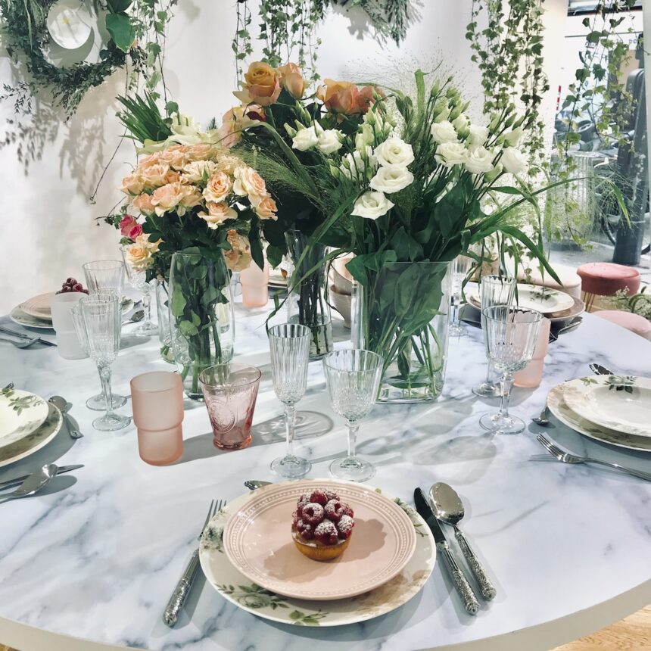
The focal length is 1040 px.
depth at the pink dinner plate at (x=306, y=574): 1.19 m.
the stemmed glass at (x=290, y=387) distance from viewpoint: 1.43 m.
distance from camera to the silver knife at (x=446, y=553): 1.24 m.
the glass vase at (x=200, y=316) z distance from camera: 1.63 m.
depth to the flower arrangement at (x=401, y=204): 1.52 m.
